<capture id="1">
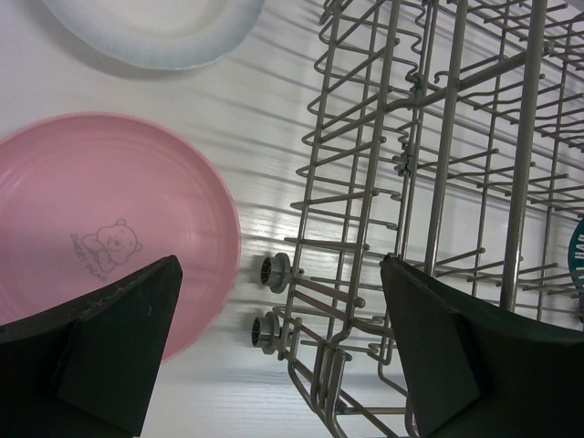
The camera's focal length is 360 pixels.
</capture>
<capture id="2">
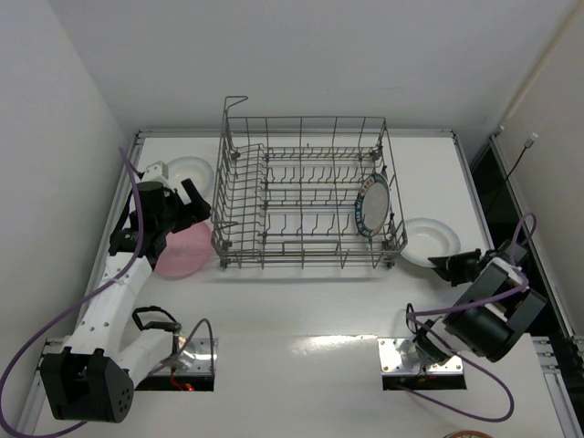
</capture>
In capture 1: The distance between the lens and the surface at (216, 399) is 30.9 cm.
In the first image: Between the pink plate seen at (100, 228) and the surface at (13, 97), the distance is 11.4 cm.
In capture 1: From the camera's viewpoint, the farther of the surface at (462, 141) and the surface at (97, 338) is the surface at (462, 141).
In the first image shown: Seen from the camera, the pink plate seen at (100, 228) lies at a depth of 27.9 cm.
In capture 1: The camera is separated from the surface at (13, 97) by 26.4 cm.
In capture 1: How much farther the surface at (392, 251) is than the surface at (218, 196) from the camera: 6.2 cm.
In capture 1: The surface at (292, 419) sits 33.4 cm from the camera.
